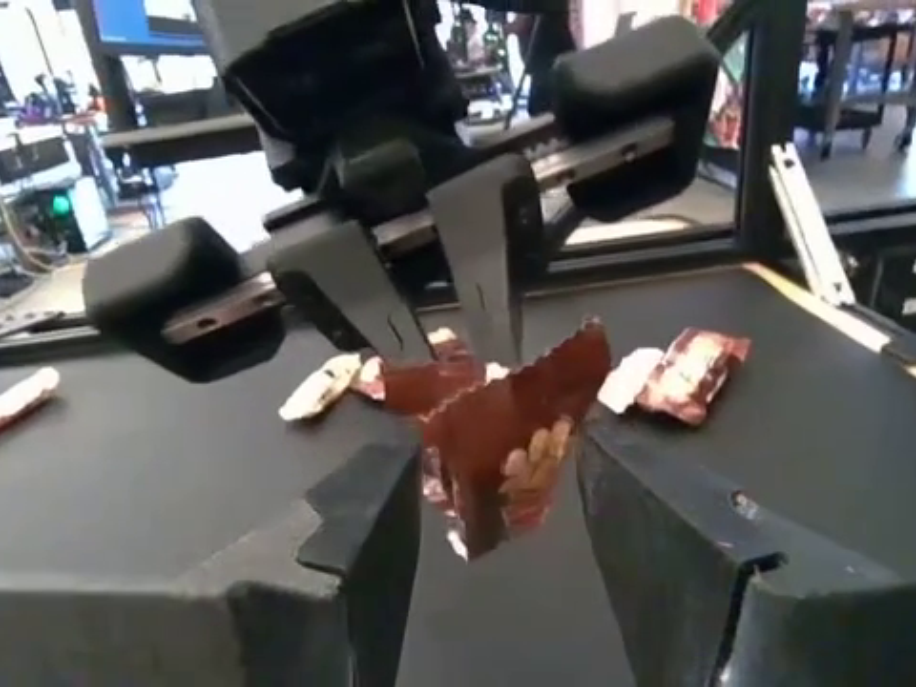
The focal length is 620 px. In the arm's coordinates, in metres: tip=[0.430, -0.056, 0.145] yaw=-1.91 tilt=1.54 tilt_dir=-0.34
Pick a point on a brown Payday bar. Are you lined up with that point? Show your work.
Brown Payday bar: pixel (703, 355)
Going straight down, the gripper lands at: (501, 456)
Gap right in the image ≈ 0.140 m
Gap up in the image ≈ 0.261 m
Image right, in the arm's axes = (cos(yaw), sin(yaw)) = (cos(-1.91), sin(-1.91)) = (-0.333, -0.943)
Image up, in the arm's axes = (-sin(yaw), cos(yaw)) = (0.943, -0.333)
Move = gap right * image right + gap up * image up = 0.140 * (-0.333, -0.943) + 0.261 * (0.943, -0.333) = (0.200, -0.219) m
New position = tip + move = (0.430, -0.056) + (0.200, -0.219) = (0.630, -0.275) m
Length of the move = sqrt(0.200^2 + (-0.219)^2) = 0.297 m
Lined up (within 0.02 m)? 0.297 >= 0.02, so no
